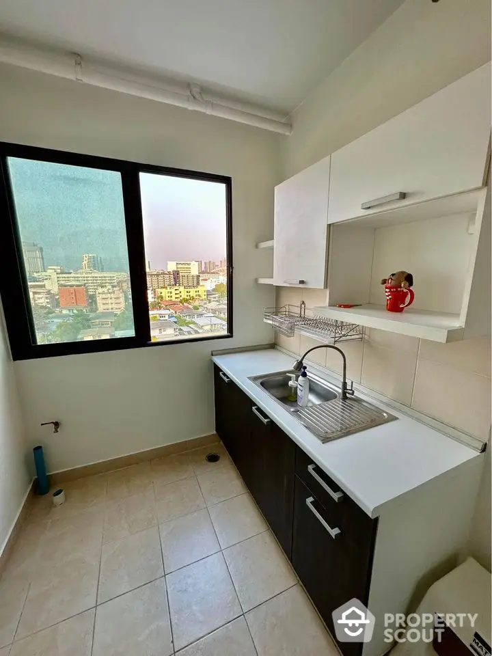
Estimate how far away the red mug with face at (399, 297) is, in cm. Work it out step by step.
Endpoints: (385, 298), (414, 298)
True size ≈ 12.9 cm
Size in pixels = 414 - 385 = 29 px
Focal length ≈ 260 px
Distance = focal length × true size / size in pixels = 260 × 12.9 / 29 = 115.7 cm
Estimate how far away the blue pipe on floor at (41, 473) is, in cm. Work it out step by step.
Endpoints: (38, 445), (43, 495)
True size ≈ 34.7 cm
Size in pixels = √((43 - 38)² + (495 - 445)²) = 50 px
Distance = focal length × true size / size in pixels = 260 × 34.7 / 50 = 180.4 cm
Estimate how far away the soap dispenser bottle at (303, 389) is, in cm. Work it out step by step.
Endpoints: (303, 366), (302, 407)
True size ≈ 25.3 cm
Size in pixels = √((303 - 302)² + (407 - 366)²) = 41 px
Distance = focal length × true size / size in pixels = 260 × 25.3 / 41 = 160.4 cm
